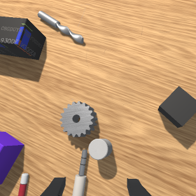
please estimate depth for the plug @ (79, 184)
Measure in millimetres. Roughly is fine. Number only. 220
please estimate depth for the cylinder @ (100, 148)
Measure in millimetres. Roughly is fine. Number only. 205
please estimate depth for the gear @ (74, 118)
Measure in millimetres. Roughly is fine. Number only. 235
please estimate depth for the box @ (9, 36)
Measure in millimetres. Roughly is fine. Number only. 243
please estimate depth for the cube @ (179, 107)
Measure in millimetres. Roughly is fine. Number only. 193
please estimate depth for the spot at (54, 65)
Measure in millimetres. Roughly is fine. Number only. 277
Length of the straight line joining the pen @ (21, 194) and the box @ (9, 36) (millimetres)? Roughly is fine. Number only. 203
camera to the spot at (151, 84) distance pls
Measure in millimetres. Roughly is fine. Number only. 236
